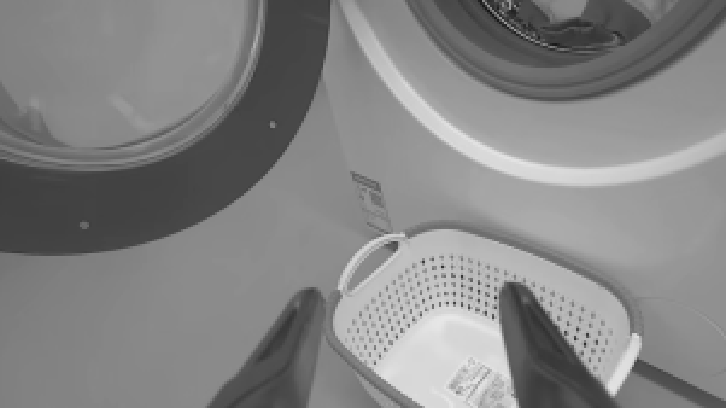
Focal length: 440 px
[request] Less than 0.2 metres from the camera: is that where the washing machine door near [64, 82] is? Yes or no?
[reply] no
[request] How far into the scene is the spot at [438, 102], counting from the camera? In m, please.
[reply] 0.502
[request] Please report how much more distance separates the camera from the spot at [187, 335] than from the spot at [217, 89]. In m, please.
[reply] 0.225
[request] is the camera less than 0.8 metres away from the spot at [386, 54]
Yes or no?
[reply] yes
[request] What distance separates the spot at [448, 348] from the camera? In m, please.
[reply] 0.559
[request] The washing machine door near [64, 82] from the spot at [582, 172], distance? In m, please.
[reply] 0.473
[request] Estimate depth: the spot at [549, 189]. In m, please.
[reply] 0.426
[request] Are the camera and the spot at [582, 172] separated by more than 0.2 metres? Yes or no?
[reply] yes
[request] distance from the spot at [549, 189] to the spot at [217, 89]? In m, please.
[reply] 0.351
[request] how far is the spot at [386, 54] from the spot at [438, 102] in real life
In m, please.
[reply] 0.083
